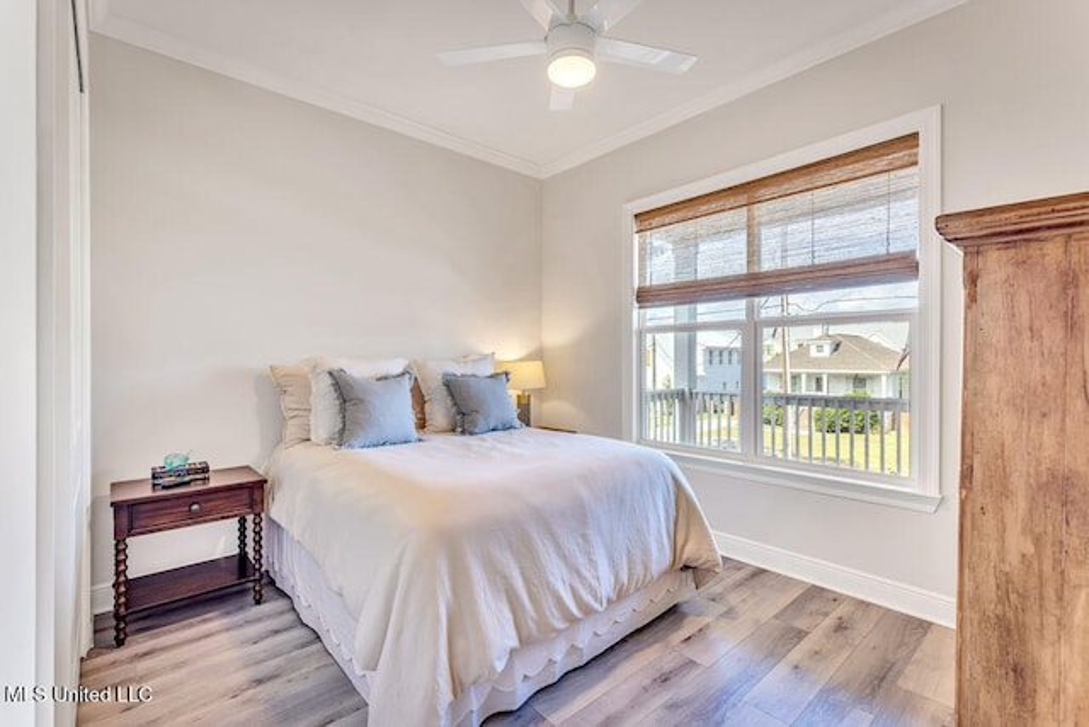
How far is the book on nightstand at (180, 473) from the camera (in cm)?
229.2
